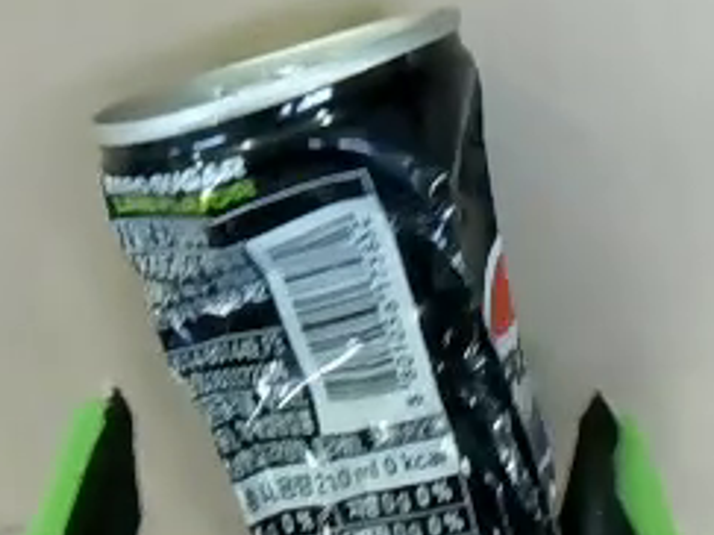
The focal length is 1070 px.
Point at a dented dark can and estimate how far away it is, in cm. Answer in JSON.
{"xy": [304, 201], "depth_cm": 12.8}
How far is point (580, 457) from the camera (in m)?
0.146
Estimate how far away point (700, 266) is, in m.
0.171
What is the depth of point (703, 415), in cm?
17.7
